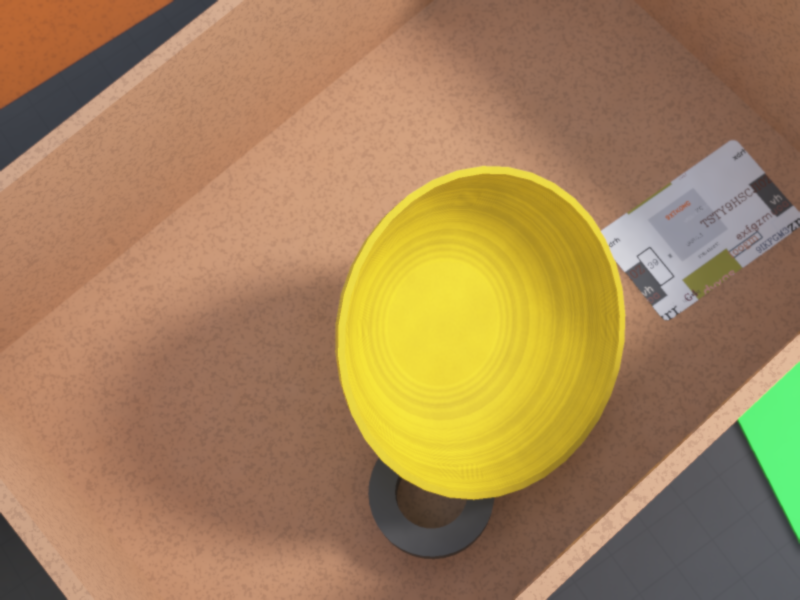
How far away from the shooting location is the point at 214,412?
1.800 feet

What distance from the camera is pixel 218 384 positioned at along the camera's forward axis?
0.552m

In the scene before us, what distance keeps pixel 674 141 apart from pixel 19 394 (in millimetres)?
340

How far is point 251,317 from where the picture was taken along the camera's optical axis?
0.561 m

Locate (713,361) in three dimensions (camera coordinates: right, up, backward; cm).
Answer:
(14.6, -2.9, -54.5)

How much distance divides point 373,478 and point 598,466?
0.340ft

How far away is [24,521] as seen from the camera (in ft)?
1.382

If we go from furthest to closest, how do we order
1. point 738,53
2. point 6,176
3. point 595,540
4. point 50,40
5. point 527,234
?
point 50,40 → point 738,53 → point 527,234 → point 6,176 → point 595,540

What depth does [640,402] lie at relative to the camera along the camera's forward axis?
0.541 m

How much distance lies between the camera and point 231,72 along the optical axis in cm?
51.4

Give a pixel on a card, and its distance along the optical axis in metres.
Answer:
(700, 229), 0.562 metres

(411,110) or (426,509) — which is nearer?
(426,509)

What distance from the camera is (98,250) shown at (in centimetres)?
55.2

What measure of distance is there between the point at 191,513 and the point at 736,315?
270 mm

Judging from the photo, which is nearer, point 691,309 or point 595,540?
point 595,540

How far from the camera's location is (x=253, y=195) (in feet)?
1.898

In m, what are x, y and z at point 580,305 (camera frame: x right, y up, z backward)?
(0.081, -0.002, -0.528)

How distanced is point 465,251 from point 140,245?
16.5 cm
